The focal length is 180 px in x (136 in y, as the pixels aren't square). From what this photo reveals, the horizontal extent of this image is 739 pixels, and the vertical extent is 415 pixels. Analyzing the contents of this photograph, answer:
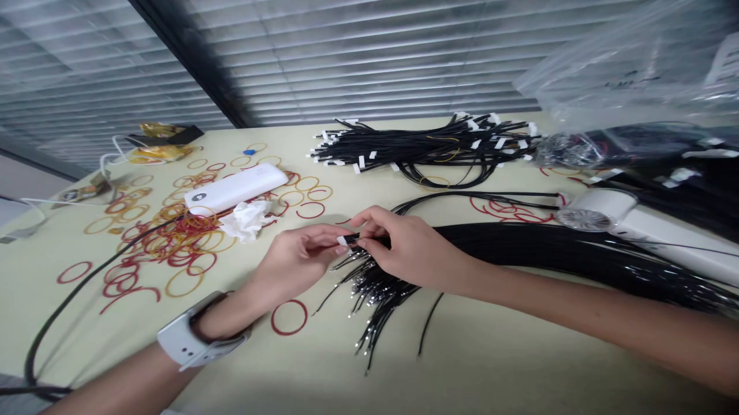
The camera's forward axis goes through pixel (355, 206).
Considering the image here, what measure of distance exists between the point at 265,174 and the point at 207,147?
0.955 ft

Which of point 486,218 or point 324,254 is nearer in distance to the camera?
point 324,254

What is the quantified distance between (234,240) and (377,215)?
0.209 meters

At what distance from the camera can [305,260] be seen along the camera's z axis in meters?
0.168

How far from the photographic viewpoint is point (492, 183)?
0.265m

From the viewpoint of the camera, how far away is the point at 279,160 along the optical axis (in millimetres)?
369

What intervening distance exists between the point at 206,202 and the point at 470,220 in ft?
1.194

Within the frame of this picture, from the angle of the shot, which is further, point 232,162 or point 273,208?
point 232,162

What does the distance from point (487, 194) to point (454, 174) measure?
0.207 ft

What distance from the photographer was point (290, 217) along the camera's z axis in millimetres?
265

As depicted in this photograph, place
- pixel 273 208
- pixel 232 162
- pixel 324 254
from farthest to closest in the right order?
pixel 232 162 → pixel 273 208 → pixel 324 254

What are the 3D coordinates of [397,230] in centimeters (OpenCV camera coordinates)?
(3.5, 2.7, 15.1)

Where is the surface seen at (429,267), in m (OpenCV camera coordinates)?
(0.058, 0.064, 0.141)

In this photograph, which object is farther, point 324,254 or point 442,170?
point 442,170

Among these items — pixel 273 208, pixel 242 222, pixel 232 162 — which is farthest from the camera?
pixel 232 162

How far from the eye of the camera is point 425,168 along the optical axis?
0.303 m

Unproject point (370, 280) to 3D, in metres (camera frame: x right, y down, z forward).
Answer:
(0.015, 0.102, 0.188)

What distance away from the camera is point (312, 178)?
1.042 feet

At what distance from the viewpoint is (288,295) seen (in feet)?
0.494

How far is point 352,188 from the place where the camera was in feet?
0.955

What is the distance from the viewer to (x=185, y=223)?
269 mm

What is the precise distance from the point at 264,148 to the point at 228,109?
18.5cm

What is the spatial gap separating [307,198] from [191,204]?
0.166 m
